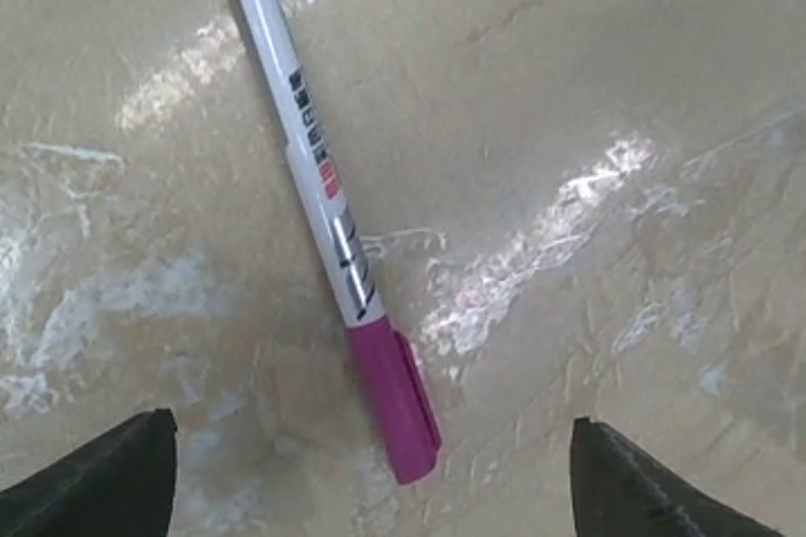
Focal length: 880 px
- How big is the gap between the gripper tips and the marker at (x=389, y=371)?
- Around 6.6 centimetres, I'd say.
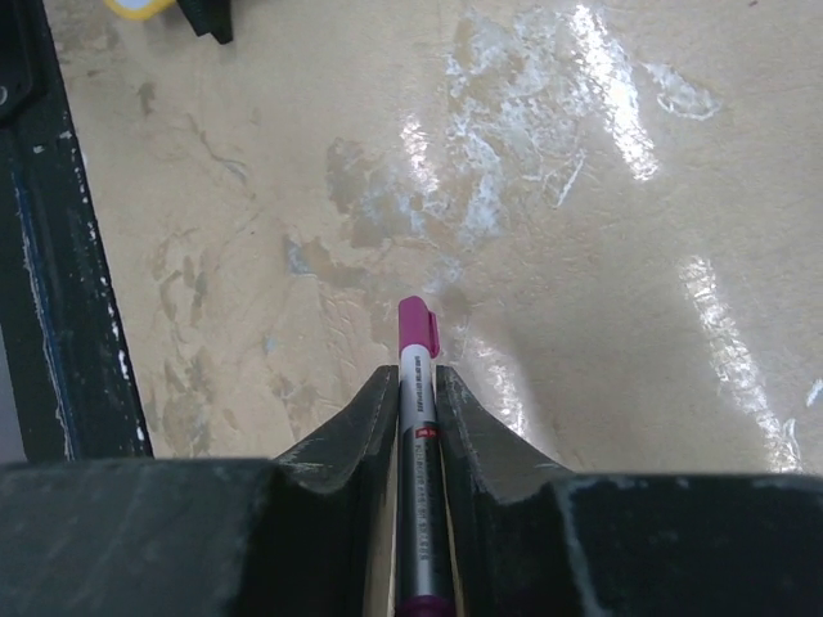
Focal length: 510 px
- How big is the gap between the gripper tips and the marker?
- Around 7.0 centimetres, I'd say.
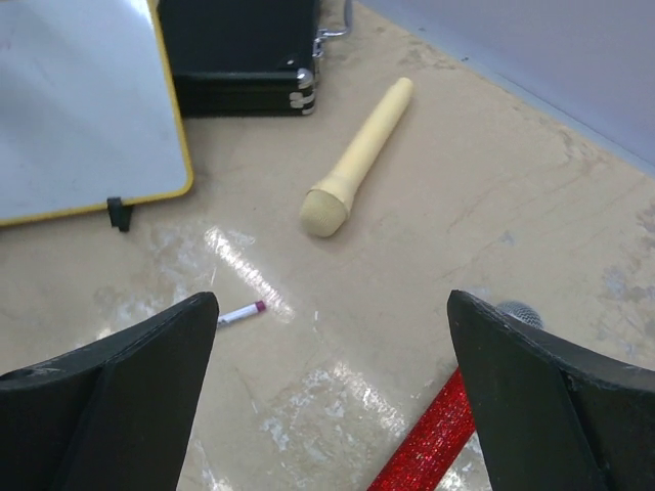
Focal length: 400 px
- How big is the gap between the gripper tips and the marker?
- Around 25.5 centimetres, I'd say.
